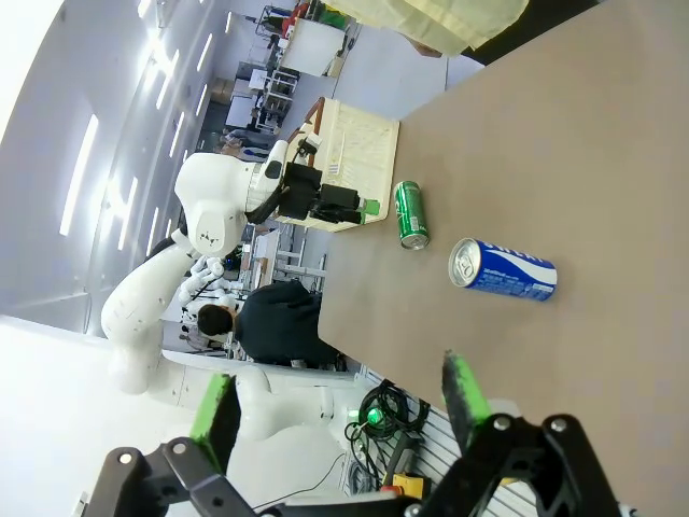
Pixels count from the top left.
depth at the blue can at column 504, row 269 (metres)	0.387
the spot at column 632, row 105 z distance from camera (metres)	0.331
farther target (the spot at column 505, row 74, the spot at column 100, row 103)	spot at column 100, row 103
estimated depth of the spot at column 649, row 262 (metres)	0.306
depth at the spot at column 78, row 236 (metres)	2.831
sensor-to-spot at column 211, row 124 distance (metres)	4.818
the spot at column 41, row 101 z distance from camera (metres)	1.767
